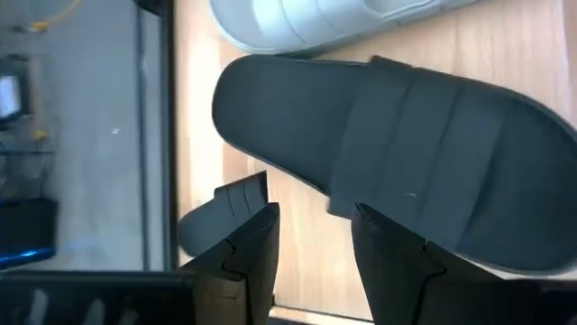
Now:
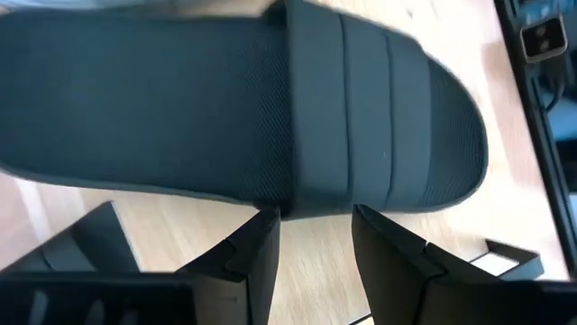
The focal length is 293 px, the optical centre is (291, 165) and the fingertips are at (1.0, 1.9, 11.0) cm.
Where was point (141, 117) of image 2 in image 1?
[281, 125]
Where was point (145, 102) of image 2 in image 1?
[285, 116]
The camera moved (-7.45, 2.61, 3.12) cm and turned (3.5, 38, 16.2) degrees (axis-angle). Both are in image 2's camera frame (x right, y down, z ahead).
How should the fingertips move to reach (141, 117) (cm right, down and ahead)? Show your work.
Same point in image 1: (281, 125)
Lens distortion: small
Without the rotation = (281, 125) rotated by (-3.5, -38, -16.2) degrees = (36, 174)
Shift in x = 36 − 141 = -105 px
Pixels from centre = 36 − 291 = -255 px
Depth = (focal length × move right − pixels from centre × move ahead) / shift = (293 × (-7.45) − (-255) × 3.12) / (-105) = (-2182.85 − (-795.6)) / (-105) = -1387.25 / (-105) = 13.2 cm
Right of the camera = (x − centre x) × depth / focal length = (141 − 291) × 13.2 / 293 = -6.8 cm
Down from the camera = (y − centre y) × depth / focal length = (117 − 165) × 13.2 / 293 = -2.2 cm
From the fingertips = (right, down, depth) − fingertips = (-6.8, -2.2, 13.2) − (1.0, 1.9, 11.0) = (-7.8, -4.1, 2.2) cm
Between the fingers? no
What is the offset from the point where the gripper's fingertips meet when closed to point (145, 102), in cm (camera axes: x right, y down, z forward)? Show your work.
Same point in image 1: (285, 116)
Lens distortion: small
Without the rotation = (285, 116) rotated by (-3.5, -38, -16.2) degrees = (39, 161)
Shift in x = 39 − 145 = -106 px
Pixels from centre = 39 − 291 = -252 px
Depth = (focal length × move right − pixels from centre × move ahead) / shift = (293 × (-7.45) − (-252) × 3.12) / (-106) = (-2182.85 − (-786.24)) / (-106) = -1396.61 / (-106) = 13.2 cm
Right of the camera = (x − centre x) × depth / focal length = (145 − 291) × 13.2 / 293 = -6.6 cm
Down from the camera = (y − centre y) × depth / focal length = (102 − 165) × 13.2 / 293 = -2.8 cm
From the fingertips = (right, down, depth) − fingertips = (-6.6, -2.8, 13.2) − (1.0, 1.9, 11.0) = (-7.6, -4.7, 2.2) cm
Between the fingers? no
